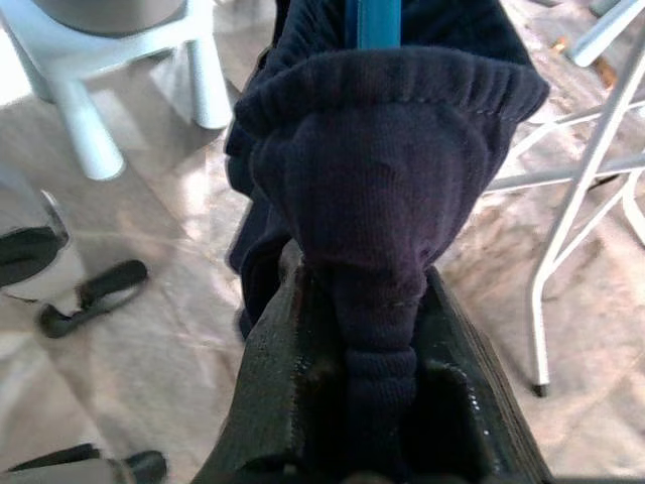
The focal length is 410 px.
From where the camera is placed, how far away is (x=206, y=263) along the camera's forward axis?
81.6 centimetres

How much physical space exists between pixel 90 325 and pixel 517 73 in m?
0.822

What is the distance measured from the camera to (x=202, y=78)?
0.813 meters

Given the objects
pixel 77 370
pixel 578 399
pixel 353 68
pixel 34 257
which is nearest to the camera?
pixel 353 68

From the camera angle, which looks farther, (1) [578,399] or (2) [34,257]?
(1) [578,399]

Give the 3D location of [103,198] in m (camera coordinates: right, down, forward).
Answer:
(-0.443, -0.083, 0.828)

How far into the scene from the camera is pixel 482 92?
0.207 ft

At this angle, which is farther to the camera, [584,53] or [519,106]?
[584,53]

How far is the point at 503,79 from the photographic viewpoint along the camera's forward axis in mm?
63

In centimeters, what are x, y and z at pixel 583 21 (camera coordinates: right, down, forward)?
(91.0, -75.7, 141.7)

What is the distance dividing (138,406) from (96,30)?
61.5 cm

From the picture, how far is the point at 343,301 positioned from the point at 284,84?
3.5cm

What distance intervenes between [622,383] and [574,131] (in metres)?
0.701

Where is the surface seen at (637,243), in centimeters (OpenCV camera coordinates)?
(83.0, 1.1, 107.0)

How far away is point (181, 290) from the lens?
0.786 meters

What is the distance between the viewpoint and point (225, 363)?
0.751 m

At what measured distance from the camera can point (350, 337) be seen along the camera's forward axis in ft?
0.200

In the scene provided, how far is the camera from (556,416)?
843 mm

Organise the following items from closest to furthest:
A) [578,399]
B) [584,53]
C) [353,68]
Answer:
1. [353,68]
2. [578,399]
3. [584,53]

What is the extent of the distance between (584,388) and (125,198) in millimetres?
1051

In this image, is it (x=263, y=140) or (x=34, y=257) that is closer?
(x=263, y=140)

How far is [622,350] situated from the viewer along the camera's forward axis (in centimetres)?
93.4

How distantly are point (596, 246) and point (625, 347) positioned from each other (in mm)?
250
